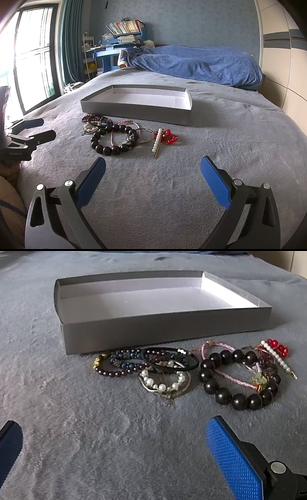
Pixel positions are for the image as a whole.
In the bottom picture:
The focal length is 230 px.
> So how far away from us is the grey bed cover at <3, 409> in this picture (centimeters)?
15.7 cm.
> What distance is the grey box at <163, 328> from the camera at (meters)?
0.242 m.
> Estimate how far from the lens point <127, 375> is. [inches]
8.3 in.
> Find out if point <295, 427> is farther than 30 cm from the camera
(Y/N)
N.
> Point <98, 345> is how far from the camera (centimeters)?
22.5 cm.
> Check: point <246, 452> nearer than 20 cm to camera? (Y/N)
Y.
